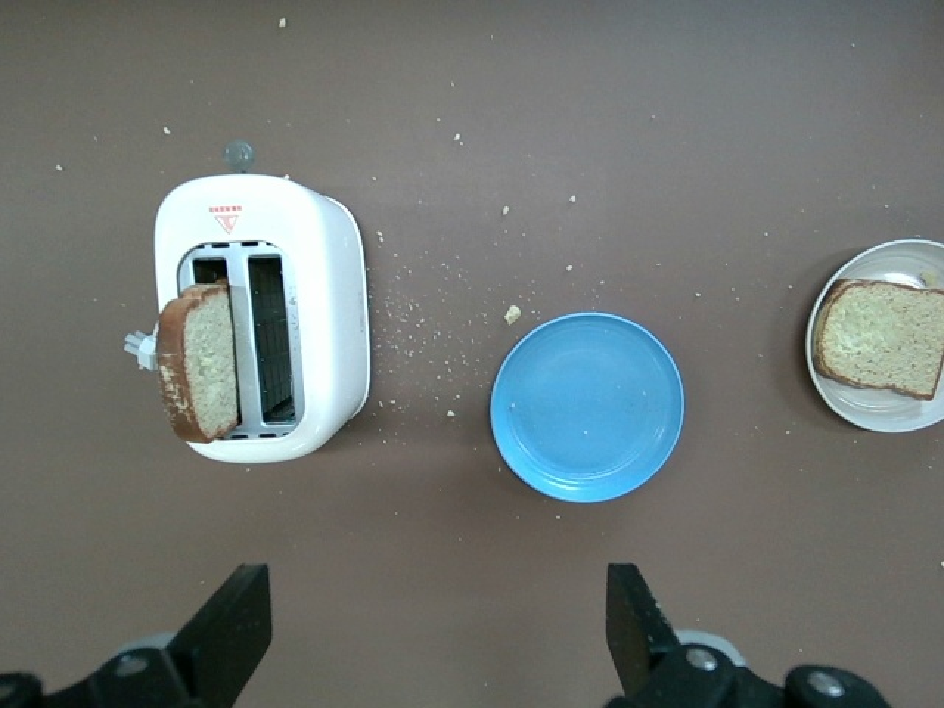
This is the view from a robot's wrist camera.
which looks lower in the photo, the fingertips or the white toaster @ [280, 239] the fingertips
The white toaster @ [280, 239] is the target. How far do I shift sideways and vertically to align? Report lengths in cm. 13.4 to the left, 12.8 up
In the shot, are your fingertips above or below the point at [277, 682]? above
